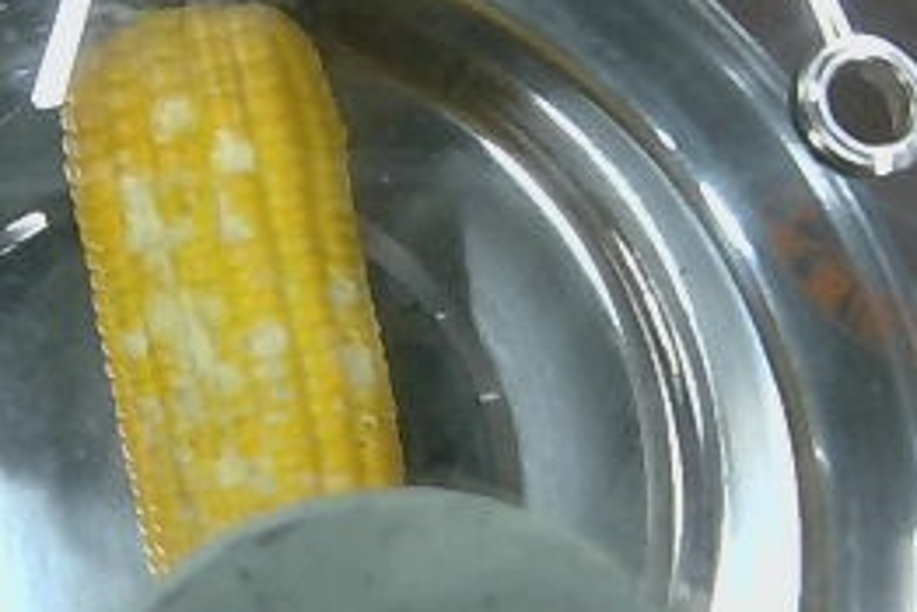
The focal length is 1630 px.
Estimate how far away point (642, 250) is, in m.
0.276
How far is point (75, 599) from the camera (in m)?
0.309
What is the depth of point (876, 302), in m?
0.249
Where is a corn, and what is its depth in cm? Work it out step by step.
Position in the image: (201, 117)
Endpoints: (97, 302), (362, 250)
Size in the image = sqrt((362 - 97)^2 + (302 - 250)^2) = 270 px
Real size ≈ 4.7 cm
Depth = focal length * real size / size in the image = 1630 * 4.7 / 270 = 28.4 cm
